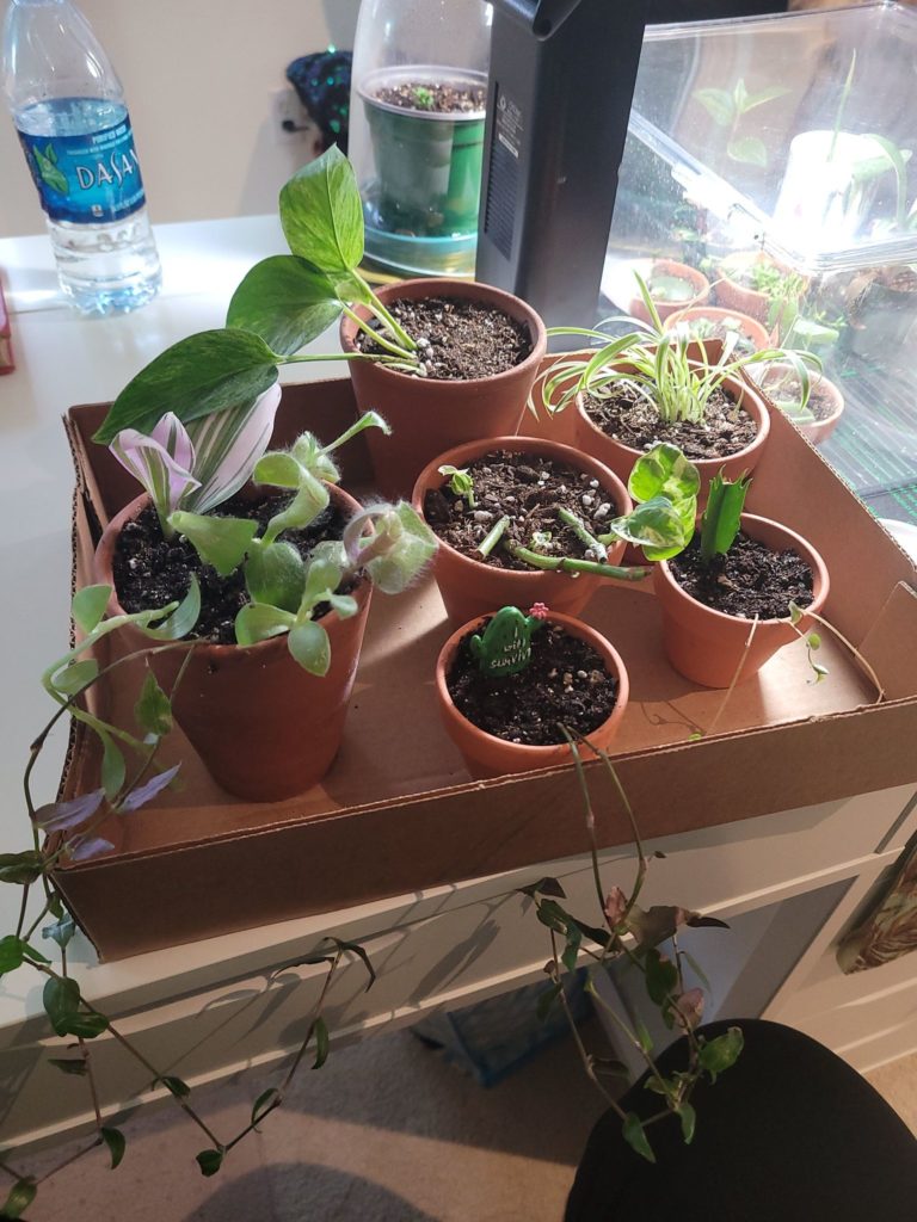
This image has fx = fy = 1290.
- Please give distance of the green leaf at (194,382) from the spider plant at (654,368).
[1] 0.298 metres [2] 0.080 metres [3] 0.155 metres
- 1
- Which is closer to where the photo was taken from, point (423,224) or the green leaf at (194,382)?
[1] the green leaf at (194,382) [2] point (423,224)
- 1
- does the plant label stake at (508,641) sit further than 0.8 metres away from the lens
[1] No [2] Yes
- 1
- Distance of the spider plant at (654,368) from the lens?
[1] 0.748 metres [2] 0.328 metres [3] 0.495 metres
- 1
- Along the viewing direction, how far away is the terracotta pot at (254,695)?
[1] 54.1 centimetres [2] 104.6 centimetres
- 1
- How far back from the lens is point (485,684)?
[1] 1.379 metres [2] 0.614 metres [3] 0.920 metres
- 2
